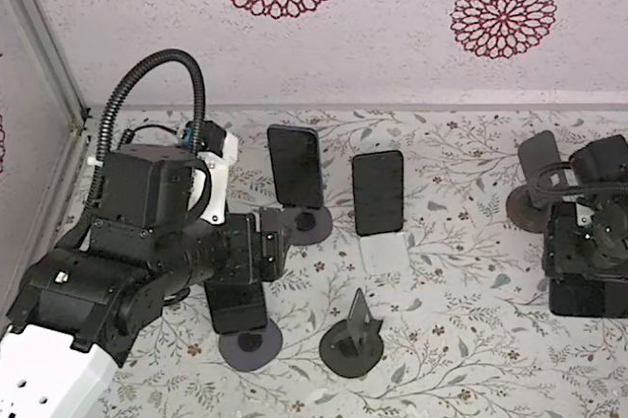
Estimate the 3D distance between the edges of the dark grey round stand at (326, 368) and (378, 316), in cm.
10.0
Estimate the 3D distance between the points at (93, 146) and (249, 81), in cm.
28.6
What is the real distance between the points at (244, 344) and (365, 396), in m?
0.18
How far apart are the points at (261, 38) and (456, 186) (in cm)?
40.3
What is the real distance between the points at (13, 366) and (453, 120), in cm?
88.0
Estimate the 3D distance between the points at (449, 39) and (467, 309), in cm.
45.9
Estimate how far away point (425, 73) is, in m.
1.24
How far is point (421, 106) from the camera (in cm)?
126.8
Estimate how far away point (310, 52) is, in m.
1.20
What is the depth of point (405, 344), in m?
0.96
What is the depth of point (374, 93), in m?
1.26
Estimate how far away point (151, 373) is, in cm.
93.2
